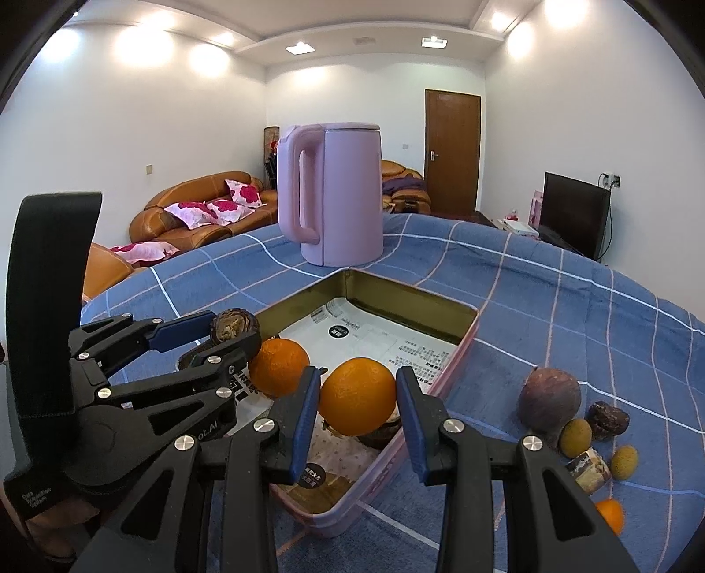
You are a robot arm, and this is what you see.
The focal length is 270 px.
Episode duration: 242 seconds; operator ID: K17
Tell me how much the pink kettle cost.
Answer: Can't tell from the photo
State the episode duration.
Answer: 242 seconds
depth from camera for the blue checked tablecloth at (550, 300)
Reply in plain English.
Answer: The camera is separated from the blue checked tablecloth at (550, 300) by 0.285 metres.
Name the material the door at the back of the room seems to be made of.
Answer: Wood
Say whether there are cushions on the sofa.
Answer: Yes, there are cushions on the sofa.
